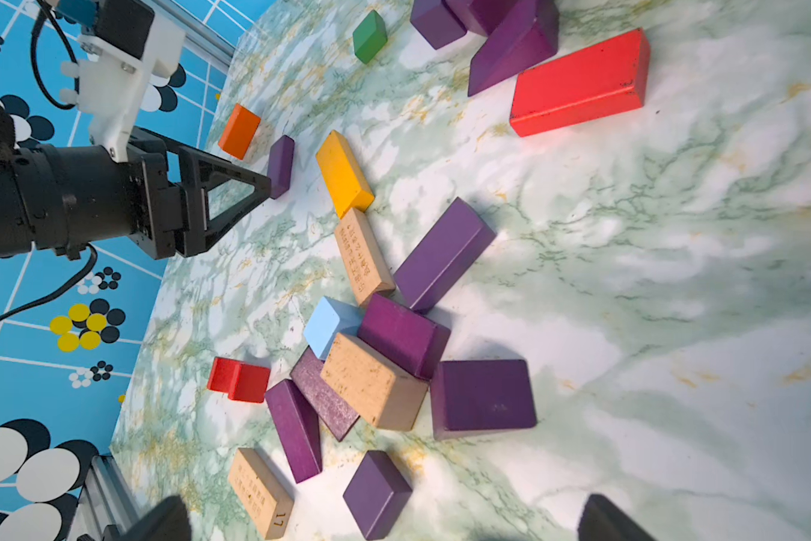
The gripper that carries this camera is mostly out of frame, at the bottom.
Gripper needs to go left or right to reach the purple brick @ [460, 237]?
Right, I think.
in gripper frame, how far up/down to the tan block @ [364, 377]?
In the end effector's frame, the vertical correction needed to align with the tan block @ [364, 377] is 5.0 centimeters down.
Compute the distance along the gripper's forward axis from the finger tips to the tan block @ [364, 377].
11.4 centimeters in the pointing direction.
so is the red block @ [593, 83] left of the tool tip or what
no
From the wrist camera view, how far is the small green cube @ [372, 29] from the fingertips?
About 36.4 centimeters straight-line.
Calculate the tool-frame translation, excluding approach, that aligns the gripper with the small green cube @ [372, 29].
Move 0.4 centimeters to the left and 11.9 centimeters up.
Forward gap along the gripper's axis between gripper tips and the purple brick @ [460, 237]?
That'd be 14.5 centimeters.
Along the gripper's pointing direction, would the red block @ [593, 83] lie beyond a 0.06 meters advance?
yes
